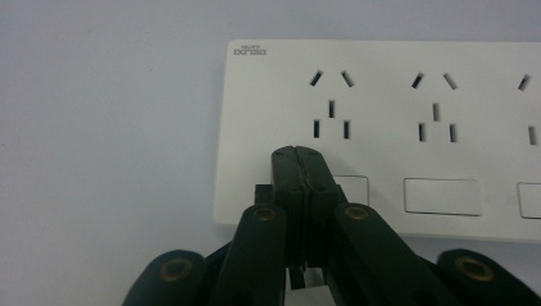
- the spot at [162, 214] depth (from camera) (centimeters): 14.2
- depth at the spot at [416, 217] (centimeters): 11.1
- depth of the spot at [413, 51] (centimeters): 12.5
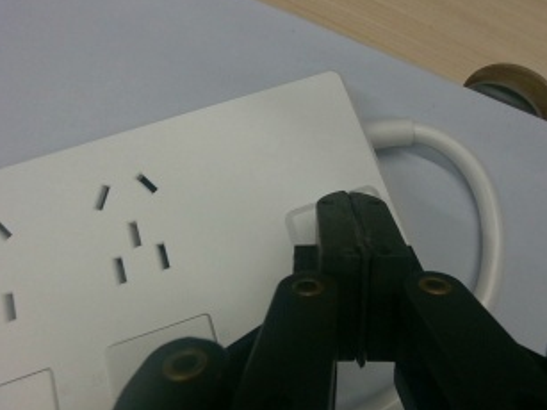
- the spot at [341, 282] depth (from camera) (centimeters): 7.6
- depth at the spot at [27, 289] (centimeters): 11.9
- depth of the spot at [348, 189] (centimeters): 11.9
